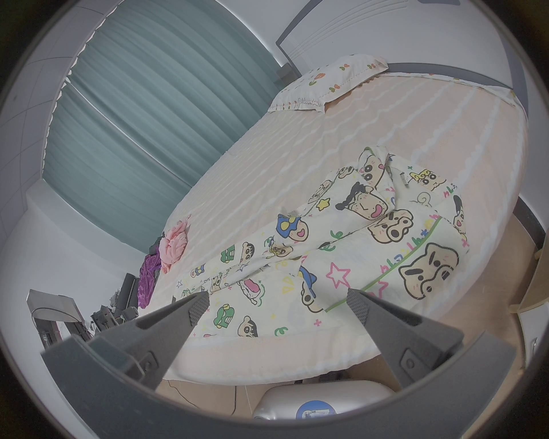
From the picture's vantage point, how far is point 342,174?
199 millimetres

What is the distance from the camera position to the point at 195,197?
0.97 meters

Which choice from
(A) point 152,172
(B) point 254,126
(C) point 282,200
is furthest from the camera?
(A) point 152,172

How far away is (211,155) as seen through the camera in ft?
4.90

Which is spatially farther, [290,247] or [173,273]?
[173,273]

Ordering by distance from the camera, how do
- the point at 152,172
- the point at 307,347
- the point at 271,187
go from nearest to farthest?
1. the point at 307,347
2. the point at 271,187
3. the point at 152,172

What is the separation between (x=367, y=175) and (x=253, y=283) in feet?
0.72

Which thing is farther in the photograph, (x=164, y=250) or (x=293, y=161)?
(x=164, y=250)

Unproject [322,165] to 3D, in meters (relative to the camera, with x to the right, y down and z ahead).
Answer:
(0.100, -0.111, 0.286)

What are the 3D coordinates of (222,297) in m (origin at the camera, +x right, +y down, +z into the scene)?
(-0.095, 0.142, 0.243)

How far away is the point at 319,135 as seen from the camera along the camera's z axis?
1.176 feet

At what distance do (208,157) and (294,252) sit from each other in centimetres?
169.4

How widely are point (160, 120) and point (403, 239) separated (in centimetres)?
192.4

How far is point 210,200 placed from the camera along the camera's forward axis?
651 millimetres

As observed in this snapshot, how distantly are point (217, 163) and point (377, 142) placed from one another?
1.20m

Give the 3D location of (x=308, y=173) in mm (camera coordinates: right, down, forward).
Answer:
(74, -100, 303)

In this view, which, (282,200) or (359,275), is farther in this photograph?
(282,200)

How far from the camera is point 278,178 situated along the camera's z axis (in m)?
0.36

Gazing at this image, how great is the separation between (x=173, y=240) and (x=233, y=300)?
0.47 m

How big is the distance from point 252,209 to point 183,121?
1547 mm

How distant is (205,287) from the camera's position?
0.907 feet

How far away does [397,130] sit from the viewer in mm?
202

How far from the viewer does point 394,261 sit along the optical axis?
106 mm
